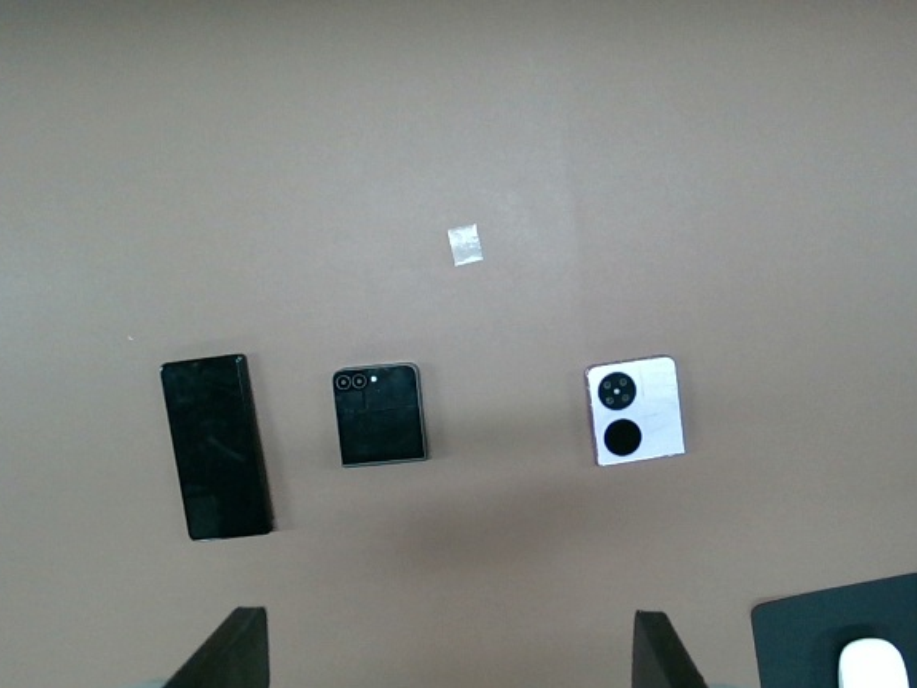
Input: how far is the black phone seen at (208, 391) in front of gripper along the direction its pointing
Tell me briefly.
Output: About 359 mm, forward only.
Input: lateral delta fingertips to the black phone seen at (208, 391)
Tell me briefly.
Output: Approximately 230 mm left.
Input: Relative to the claw's center line in the wrist camera, how far up or down is the black phone seen at (208, 391)? Tell me briefly.
Output: Roughly 29 mm up.
